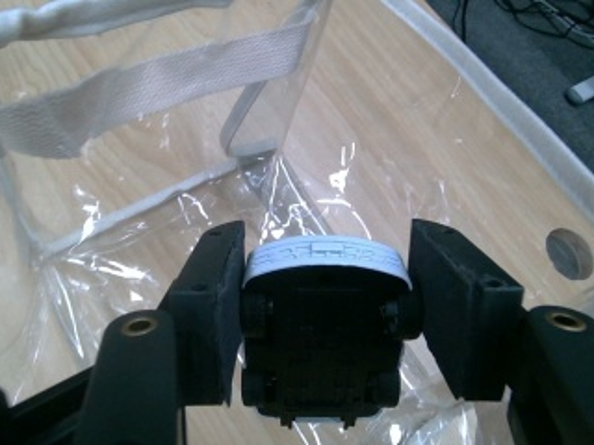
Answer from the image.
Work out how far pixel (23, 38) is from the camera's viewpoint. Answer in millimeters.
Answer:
Around 100 mm
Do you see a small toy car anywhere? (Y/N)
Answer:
Y
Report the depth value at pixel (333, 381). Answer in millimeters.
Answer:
Around 95 mm
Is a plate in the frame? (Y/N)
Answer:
N
